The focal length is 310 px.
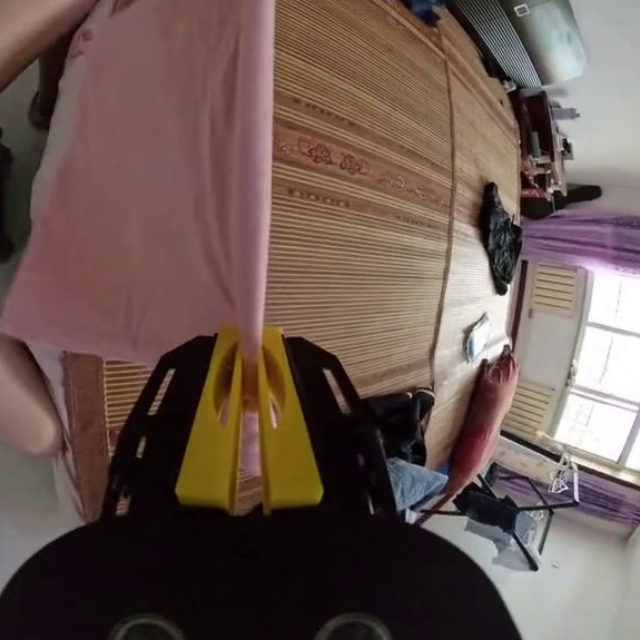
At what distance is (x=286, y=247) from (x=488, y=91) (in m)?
1.849

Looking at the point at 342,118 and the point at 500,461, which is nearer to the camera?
the point at 342,118

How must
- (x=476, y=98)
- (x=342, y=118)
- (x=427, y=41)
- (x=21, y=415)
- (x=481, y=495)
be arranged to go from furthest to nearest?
1. (x=481, y=495)
2. (x=476, y=98)
3. (x=427, y=41)
4. (x=342, y=118)
5. (x=21, y=415)

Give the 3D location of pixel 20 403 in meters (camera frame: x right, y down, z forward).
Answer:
(-0.516, 0.168, 0.380)

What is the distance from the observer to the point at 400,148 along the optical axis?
97.0 cm

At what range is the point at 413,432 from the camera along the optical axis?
102.7cm

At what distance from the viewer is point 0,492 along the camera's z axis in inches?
32.38

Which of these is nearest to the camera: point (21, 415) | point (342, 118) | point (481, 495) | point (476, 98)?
point (21, 415)

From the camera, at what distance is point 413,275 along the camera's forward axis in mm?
1122

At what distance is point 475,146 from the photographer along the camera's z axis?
138.1 centimetres

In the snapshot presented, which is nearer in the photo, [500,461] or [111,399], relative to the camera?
[111,399]

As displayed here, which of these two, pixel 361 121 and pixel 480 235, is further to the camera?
pixel 480 235

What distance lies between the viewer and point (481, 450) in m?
1.753

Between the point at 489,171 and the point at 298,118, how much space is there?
4.384 feet

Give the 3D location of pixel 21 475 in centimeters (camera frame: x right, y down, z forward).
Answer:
(-128.3, 76.9, 89.8)

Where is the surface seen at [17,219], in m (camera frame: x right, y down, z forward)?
(-1.115, -0.363, 0.768)

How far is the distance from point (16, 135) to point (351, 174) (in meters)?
1.269

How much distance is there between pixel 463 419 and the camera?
174.0 cm

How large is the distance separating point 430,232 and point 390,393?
2.008 ft

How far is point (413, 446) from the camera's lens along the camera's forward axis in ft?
3.326

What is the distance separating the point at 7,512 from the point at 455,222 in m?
2.493

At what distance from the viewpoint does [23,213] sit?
778 millimetres

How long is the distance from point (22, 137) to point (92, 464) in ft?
4.007
